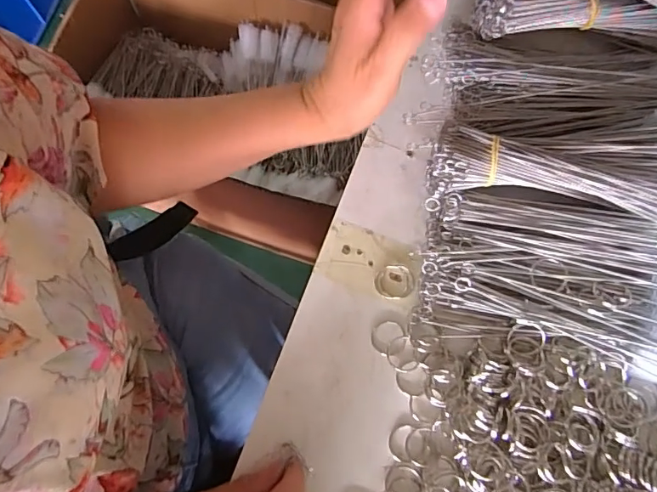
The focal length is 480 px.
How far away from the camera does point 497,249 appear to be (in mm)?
340

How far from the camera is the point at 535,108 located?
1.167 ft

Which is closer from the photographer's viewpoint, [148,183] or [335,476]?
[335,476]

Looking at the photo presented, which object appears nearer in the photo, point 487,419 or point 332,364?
point 487,419

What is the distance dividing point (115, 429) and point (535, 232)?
1.013 feet

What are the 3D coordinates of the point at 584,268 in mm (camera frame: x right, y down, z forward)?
(177, 16, 333)

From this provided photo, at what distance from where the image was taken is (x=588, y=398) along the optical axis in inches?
12.68

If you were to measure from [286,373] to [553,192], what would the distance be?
0.745ft

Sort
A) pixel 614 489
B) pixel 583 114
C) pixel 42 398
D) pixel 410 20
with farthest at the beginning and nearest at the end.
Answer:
pixel 583 114 > pixel 614 489 > pixel 410 20 > pixel 42 398

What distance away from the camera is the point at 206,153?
0.341 metres

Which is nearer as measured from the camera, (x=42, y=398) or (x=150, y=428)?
(x=42, y=398)

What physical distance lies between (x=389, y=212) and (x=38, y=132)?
237mm

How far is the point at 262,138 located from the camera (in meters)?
0.335

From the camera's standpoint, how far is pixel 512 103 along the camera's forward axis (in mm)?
356

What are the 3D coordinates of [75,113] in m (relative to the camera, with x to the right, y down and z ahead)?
(-0.166, -0.087, 0.311)

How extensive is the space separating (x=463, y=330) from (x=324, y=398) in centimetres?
10.8

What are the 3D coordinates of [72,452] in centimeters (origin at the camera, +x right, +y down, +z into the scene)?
(-12.1, 9.8, 22.0)

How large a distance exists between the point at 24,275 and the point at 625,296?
0.356 meters

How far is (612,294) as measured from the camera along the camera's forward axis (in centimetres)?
32.8

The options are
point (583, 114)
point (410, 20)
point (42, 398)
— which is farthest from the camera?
point (583, 114)

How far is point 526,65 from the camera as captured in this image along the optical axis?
35.6cm

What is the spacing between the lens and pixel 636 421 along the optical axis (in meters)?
0.316

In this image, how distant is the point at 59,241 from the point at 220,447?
0.247 metres
